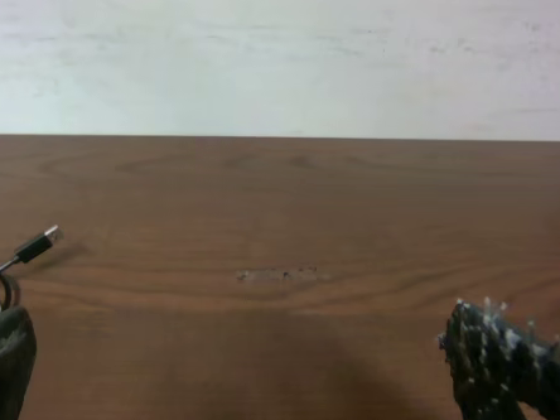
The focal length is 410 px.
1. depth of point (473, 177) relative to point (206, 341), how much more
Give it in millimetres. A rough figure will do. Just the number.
243
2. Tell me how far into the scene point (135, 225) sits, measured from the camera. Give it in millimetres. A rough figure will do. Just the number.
405
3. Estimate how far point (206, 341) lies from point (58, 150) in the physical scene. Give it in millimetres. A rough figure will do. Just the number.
390
